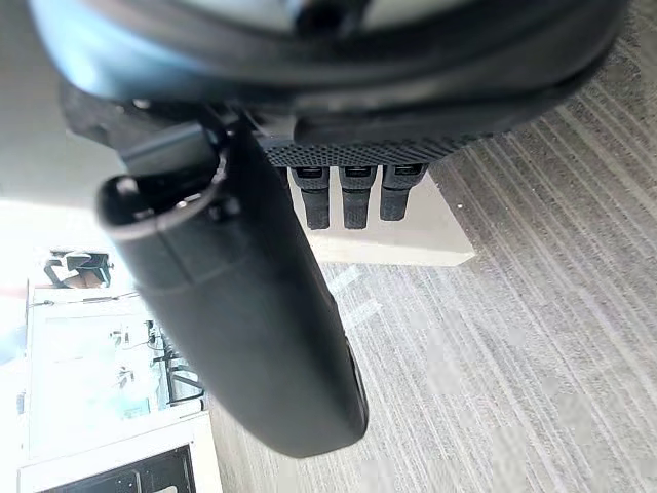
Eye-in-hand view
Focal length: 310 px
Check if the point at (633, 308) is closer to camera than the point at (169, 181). nope
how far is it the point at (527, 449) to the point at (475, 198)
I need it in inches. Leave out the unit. 18.7
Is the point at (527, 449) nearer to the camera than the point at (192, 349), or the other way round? point at (192, 349)
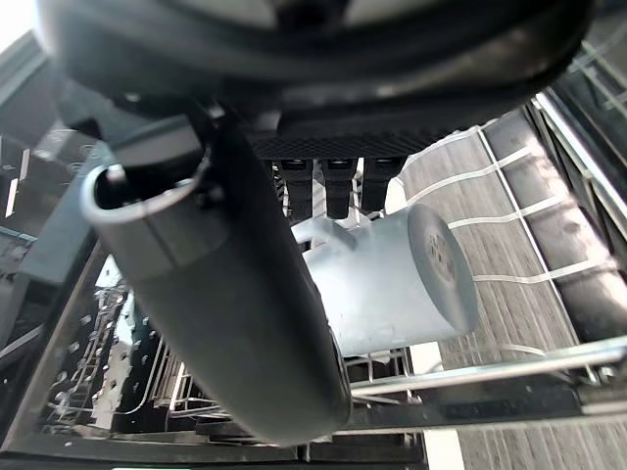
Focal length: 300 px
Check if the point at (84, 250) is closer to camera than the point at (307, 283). nope
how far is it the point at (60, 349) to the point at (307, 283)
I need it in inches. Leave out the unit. 10.2
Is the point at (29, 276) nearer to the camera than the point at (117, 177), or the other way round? point at (117, 177)
